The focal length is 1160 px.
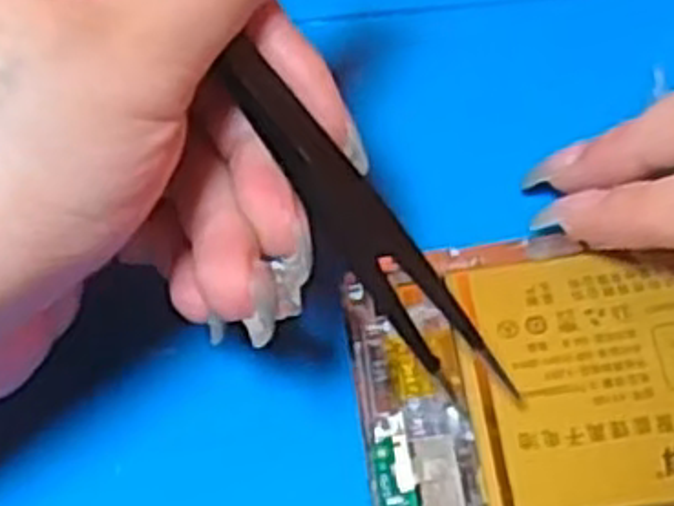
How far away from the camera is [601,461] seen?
0.720 ft

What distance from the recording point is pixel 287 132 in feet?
0.726

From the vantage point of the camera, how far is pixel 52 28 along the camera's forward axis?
18.7 cm

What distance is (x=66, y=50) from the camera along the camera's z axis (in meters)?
0.186

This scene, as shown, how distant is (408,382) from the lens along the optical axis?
0.767ft

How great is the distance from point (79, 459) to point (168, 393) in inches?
0.87

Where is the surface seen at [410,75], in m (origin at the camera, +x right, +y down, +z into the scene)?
(0.018, -0.044, 0.283)

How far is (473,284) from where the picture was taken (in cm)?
24.0

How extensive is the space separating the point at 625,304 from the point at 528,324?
0.020m

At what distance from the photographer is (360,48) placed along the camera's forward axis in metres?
0.287

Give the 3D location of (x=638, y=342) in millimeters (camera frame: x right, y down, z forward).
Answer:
(60, 18, 231)

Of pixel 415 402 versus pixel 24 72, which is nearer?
pixel 24 72

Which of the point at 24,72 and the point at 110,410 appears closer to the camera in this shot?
the point at 24,72

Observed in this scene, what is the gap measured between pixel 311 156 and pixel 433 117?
63mm

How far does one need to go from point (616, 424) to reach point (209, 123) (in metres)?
0.098

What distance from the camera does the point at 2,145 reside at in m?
0.181

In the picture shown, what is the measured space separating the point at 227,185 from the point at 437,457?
66mm

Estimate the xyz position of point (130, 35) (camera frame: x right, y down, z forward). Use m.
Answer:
(-0.035, -0.036, 0.193)

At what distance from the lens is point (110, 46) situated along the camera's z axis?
19.0cm
